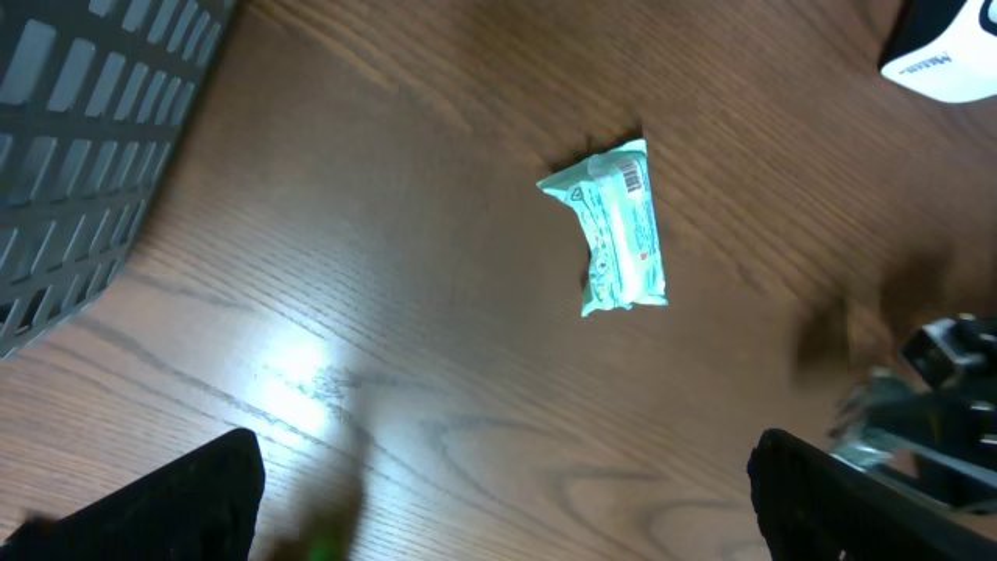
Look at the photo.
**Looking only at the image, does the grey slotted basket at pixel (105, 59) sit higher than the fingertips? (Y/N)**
Y

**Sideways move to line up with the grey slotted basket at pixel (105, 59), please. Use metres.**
0.151m to the left

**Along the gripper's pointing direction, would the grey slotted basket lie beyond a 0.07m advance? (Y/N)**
Y

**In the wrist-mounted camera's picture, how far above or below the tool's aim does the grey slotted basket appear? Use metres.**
0.064m up

